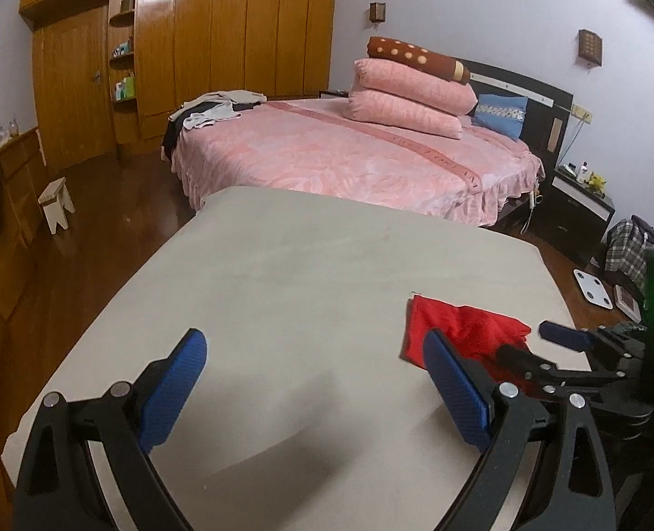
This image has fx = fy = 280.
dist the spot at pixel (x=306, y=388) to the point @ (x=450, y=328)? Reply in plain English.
Just about 144 mm.
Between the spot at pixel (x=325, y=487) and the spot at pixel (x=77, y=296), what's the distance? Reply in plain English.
Around 1307 mm.
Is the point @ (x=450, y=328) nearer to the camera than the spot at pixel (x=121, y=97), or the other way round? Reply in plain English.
The point @ (x=450, y=328) is closest.
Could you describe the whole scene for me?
A bedroom with a dark wooden floor and wooden cabinets holds a bed with a pink cover, folded bedding stacked on top and some clothes at its foot. In front of it is a broad pale surface with a crumpled red cloth on it. Black robotic grippers with blue pads reach in from the bottom and right of the view.
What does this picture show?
It shows black and blue robotic grippers over a pale surface with a red cloth on it, in a bedroom with a pink-covered bed behind.
